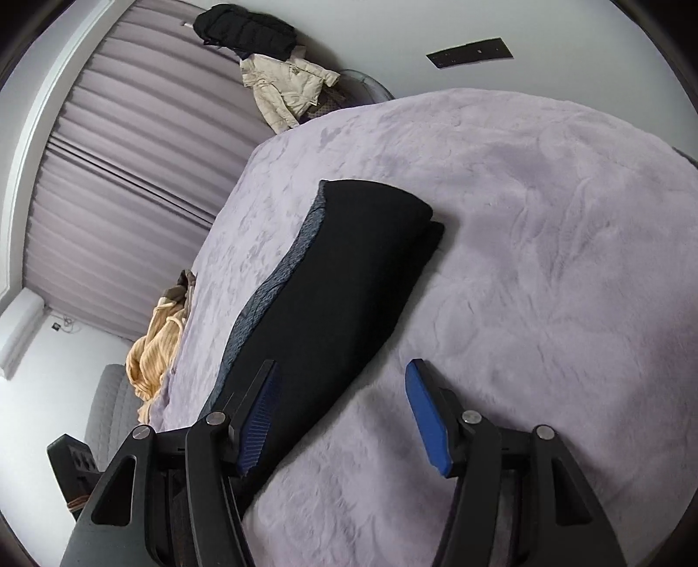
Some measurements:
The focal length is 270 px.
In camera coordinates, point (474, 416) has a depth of 3 inches.
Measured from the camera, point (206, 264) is 38 inches away.
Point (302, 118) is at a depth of 60 inches.
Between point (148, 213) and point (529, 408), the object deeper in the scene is point (148, 213).
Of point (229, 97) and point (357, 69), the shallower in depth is point (357, 69).
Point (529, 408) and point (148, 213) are 85 inches apart.
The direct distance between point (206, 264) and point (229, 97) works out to 53 inches.
